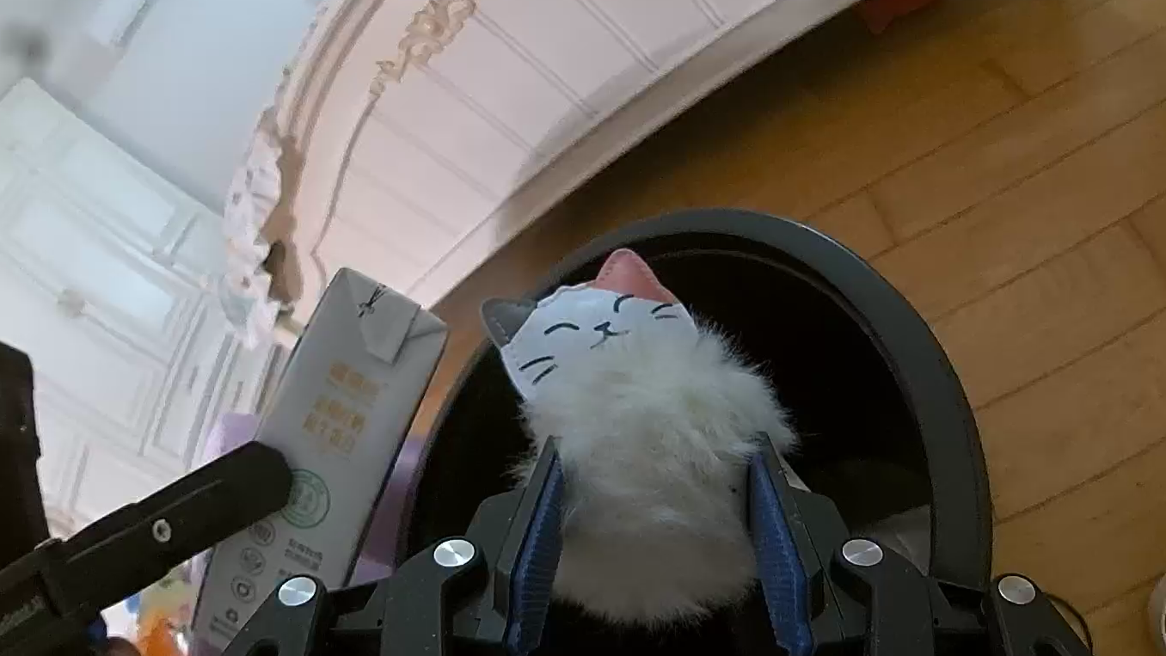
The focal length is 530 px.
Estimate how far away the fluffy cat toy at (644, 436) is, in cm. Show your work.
Real span ~ 4.9 cm
Edges: (560, 458), (776, 402)
Span in pixels = sqrt((776 - 560)**2 + (458 - 402)**2) = 223 px
Depth = focal length * real span / span in pixels = 530 * 4.9 / 223 = 11.6 cm
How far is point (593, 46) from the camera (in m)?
0.778
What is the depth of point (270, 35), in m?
2.016
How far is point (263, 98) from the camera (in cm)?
210.0
